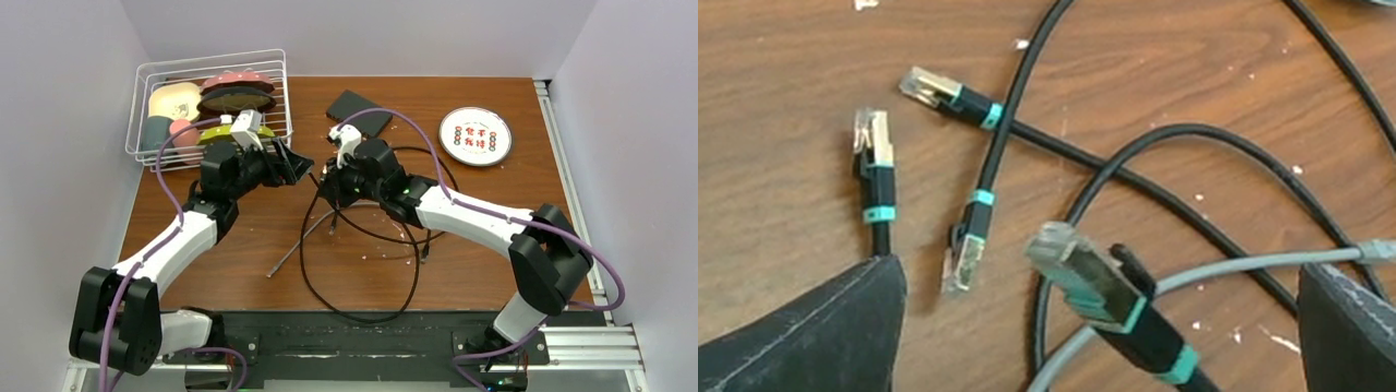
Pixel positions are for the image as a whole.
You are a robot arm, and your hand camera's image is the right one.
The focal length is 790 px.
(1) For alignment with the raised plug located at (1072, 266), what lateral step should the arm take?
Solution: left by 0.5 centimeters
